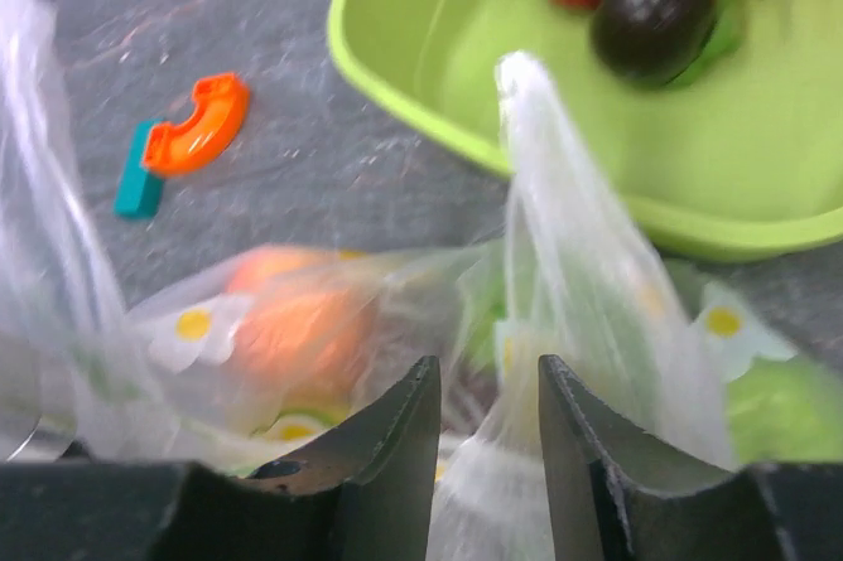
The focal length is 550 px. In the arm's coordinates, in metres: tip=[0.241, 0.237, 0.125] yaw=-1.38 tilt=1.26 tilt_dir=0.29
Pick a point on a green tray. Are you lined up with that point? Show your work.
Green tray: at (762, 158)
Going straight down, the gripper lands at: (568, 425)
Offset right in the picture ~ 0.102 m
Offset up in the picture ~ 0.120 m
Picture right, in the arm's axes = (cos(yaw), sin(yaw)) = (cos(-1.38), sin(-1.38)) = (0.190, -0.982)
Picture up, in the arm's axes = (-sin(yaw), cos(yaw)) = (0.982, 0.190)
Move = offset right * picture right + offset up * picture up = 0.102 * (0.190, -0.982) + 0.120 * (0.982, 0.190) = (0.137, -0.077) m
New position = tip + move = (0.241, 0.237) + (0.137, -0.077) = (0.378, 0.160) m
Length of the move = sqrt(0.137**2 + (-0.077)**2) = 0.157 m
Lined up (within 0.02 m)? 0.157 >= 0.02, so no
